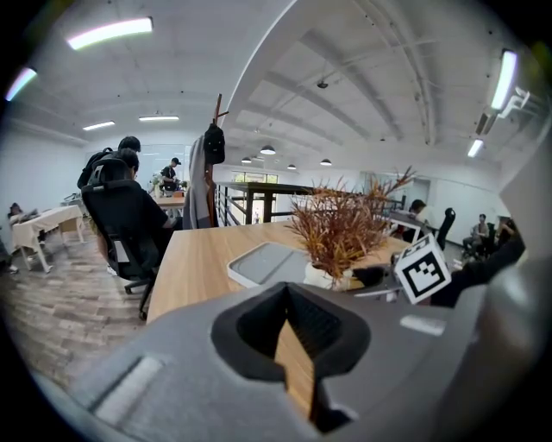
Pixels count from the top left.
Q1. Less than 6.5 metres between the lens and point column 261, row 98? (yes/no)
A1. yes

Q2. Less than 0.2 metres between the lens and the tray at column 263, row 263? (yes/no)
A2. no

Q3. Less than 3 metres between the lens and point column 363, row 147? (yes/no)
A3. no

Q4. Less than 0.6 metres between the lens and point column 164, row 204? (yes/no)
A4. no

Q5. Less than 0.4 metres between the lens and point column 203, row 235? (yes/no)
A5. no

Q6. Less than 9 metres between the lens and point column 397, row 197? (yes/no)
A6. yes

